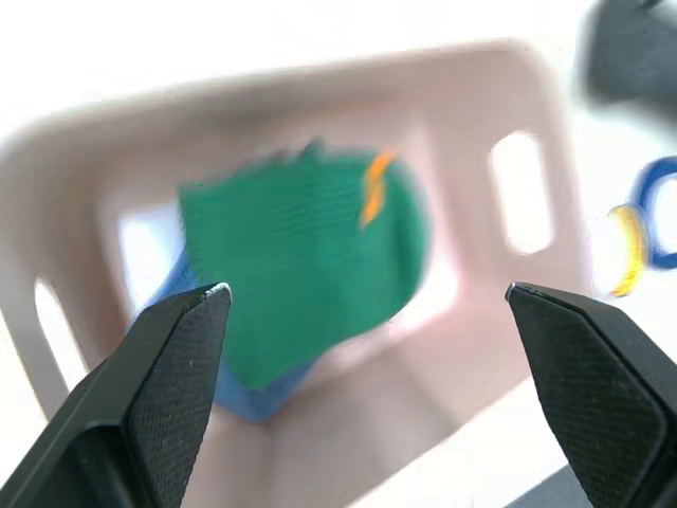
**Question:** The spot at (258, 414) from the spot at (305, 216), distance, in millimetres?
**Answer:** 110

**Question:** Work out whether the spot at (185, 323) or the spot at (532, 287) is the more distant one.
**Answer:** spot at (532, 287)

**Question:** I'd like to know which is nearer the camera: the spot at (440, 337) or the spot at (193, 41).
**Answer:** spot at (193, 41)

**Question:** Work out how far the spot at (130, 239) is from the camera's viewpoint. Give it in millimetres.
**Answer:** 195

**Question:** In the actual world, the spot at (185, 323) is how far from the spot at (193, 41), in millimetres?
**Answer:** 177

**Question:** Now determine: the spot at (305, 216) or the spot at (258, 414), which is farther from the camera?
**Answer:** spot at (258, 414)

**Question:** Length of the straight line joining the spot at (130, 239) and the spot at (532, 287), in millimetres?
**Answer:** 175

